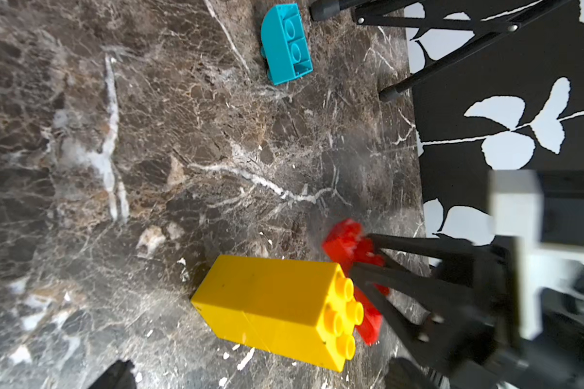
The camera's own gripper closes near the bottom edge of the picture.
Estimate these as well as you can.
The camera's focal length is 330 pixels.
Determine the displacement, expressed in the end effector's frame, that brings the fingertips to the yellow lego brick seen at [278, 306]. You'd move 1.0 centimeters to the right, 2.2 centimeters down and 4.5 centimeters forward.
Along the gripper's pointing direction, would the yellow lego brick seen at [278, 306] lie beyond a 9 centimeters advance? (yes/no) no
